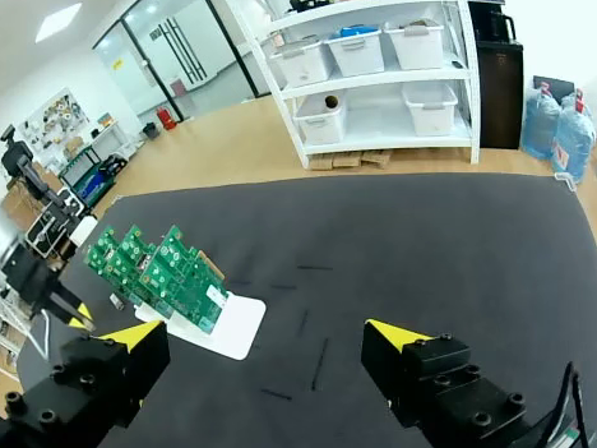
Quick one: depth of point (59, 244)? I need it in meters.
2.419 m
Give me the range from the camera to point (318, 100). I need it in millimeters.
1576 mm
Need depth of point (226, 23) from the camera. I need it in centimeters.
258.4 cm
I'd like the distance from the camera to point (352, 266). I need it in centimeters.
32.0 cm
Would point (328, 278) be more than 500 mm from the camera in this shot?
no
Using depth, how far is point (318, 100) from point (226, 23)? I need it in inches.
87.5 in
